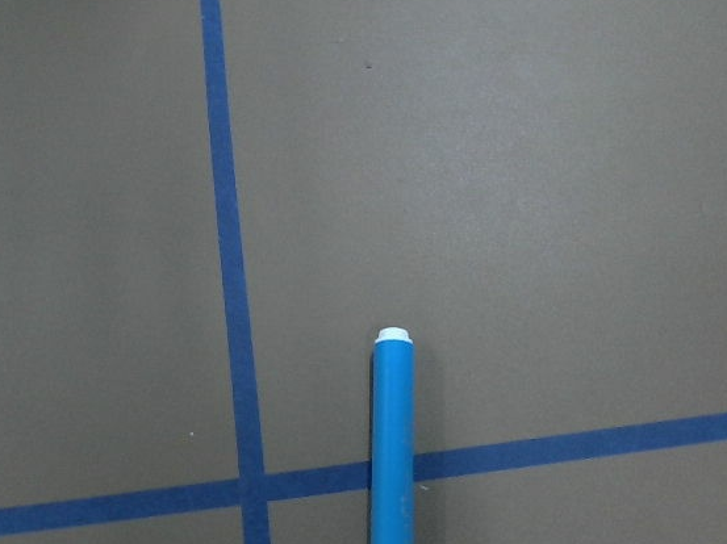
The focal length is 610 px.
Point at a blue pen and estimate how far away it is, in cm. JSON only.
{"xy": [391, 509], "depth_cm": 21.8}
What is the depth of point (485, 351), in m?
0.25
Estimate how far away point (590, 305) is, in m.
0.25
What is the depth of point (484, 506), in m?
0.23
